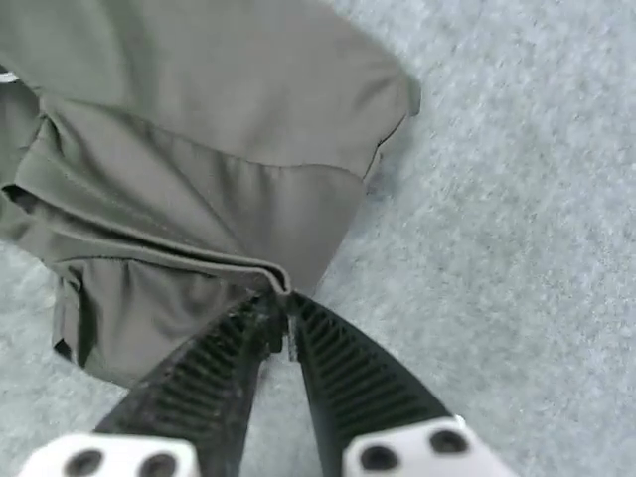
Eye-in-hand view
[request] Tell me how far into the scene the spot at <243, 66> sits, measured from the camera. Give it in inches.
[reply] 9 in
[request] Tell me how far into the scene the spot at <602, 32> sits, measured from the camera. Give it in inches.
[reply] 12 in
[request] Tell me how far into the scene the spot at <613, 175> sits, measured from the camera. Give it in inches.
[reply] 12 in
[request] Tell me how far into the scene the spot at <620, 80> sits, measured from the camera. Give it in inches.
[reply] 12 in
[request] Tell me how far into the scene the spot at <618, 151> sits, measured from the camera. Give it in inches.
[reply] 12 in
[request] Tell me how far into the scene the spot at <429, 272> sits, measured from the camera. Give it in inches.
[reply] 11 in
